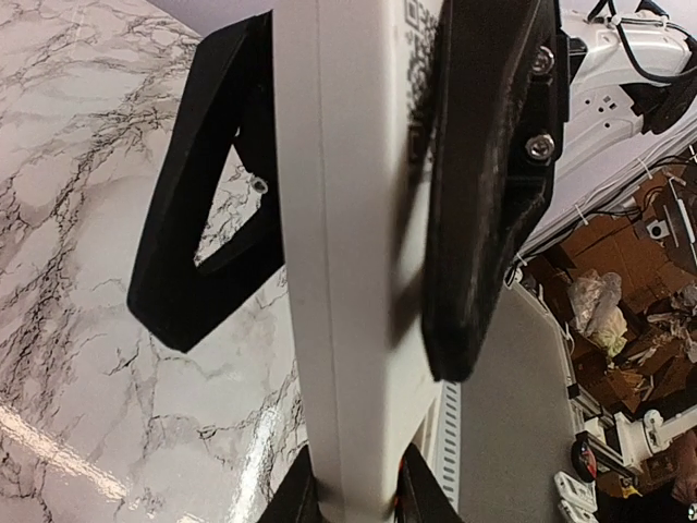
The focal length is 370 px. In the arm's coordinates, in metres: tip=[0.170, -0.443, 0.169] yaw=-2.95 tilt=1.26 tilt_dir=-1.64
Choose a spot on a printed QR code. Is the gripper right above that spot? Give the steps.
Printed QR code: at (422, 22)
Spot straight below the gripper: (199, 494)
Gap right in the picture ≈ -0.053 m (measured parallel to the ground, though from here the point appears right of the landing spot)
Gap up in the picture ≈ 0.029 m
Picture right, in the arm's axes = (cos(yaw), sin(yaw)) = (cos(-2.95), sin(-2.95)) = (-0.982, -0.190)
Picture up, in the arm's axes = (-sin(yaw), cos(yaw)) = (0.190, -0.982)
Move = gap right × picture right + gap up × picture up = -0.053 × (-0.982, -0.190) + 0.029 × (0.190, -0.982) = (0.058, -0.018) m
Goal = tip + move = (0.170, -0.443) + (0.058, -0.018) = (0.228, -0.461) m
Length of the move = √(0.058² + (-0.018)²) = 0.061 m
Lined up (within 0.02 m)? 0.061 ≥ 0.02, so no
